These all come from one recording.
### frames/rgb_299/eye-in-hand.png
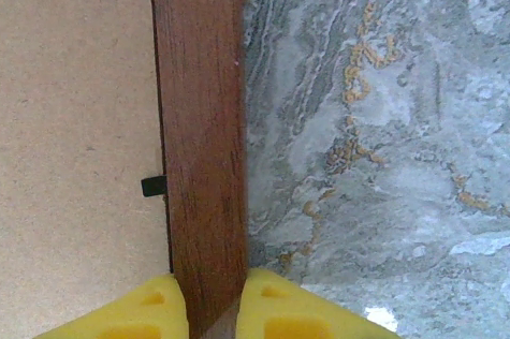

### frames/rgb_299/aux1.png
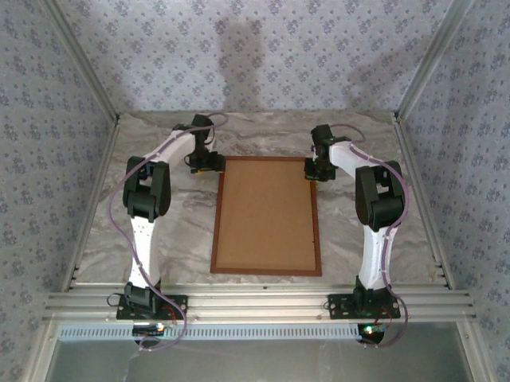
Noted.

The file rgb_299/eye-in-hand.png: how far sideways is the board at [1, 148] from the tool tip 51 mm to the left.
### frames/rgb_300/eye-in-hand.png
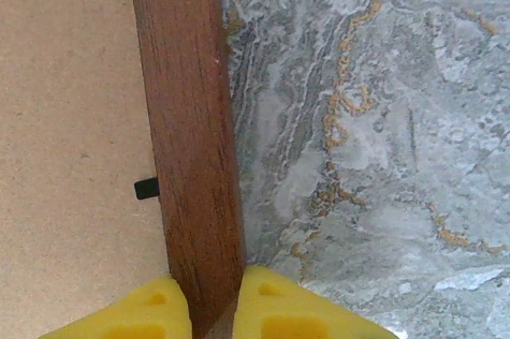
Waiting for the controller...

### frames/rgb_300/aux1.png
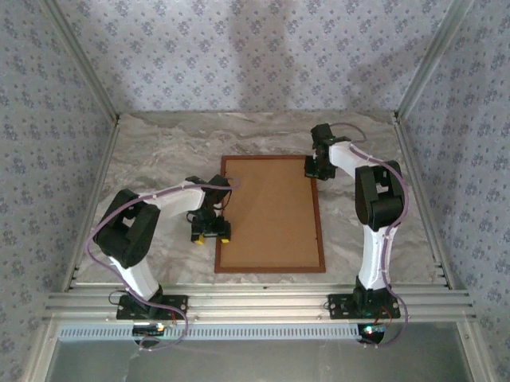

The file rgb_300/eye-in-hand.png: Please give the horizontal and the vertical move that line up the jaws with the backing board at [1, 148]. 51 mm to the left / 26 mm up.
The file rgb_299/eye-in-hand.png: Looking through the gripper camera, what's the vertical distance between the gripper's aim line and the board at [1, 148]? 26 mm up.
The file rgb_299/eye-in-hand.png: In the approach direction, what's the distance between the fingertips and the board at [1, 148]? 22 mm.
